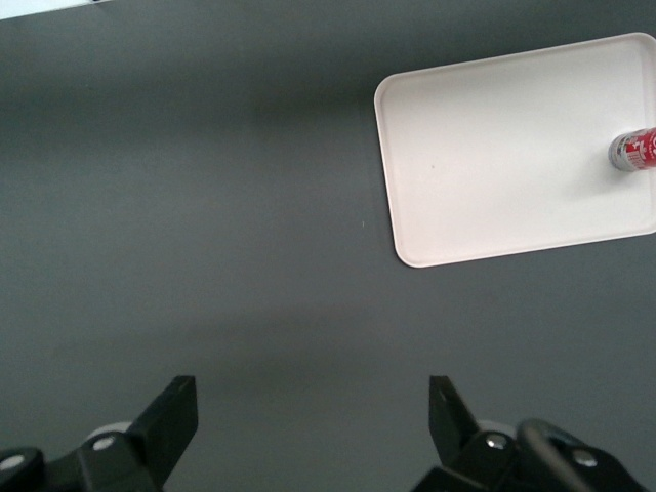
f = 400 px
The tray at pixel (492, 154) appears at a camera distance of 53.7cm.
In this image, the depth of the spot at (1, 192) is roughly 57.0cm.
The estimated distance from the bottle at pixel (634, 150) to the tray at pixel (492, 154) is 16.6cm.
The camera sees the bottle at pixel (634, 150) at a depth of 48.7cm.
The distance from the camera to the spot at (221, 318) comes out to 57.5cm.
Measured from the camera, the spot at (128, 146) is 55.7cm away.
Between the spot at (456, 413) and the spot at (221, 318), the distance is 50.9cm.
